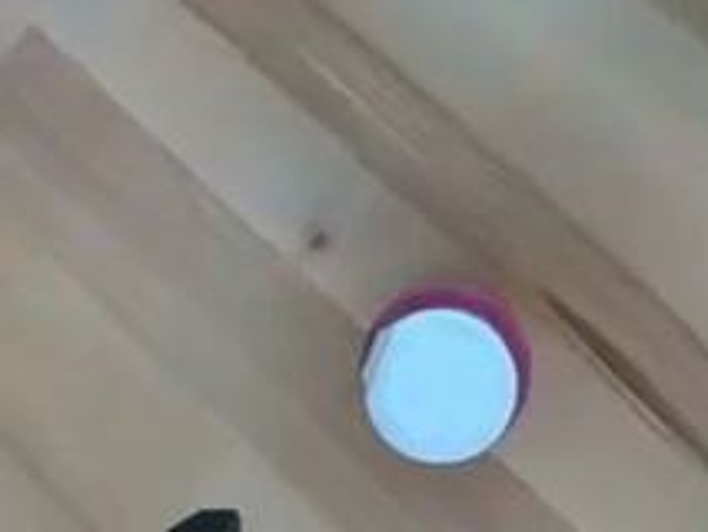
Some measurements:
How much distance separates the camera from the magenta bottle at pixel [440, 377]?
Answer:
7 in
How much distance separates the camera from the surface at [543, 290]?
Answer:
11 in
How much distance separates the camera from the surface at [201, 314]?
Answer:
12 in
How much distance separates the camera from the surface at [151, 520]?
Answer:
12 in
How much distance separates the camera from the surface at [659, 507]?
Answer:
11 in
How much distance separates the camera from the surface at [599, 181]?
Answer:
11 in
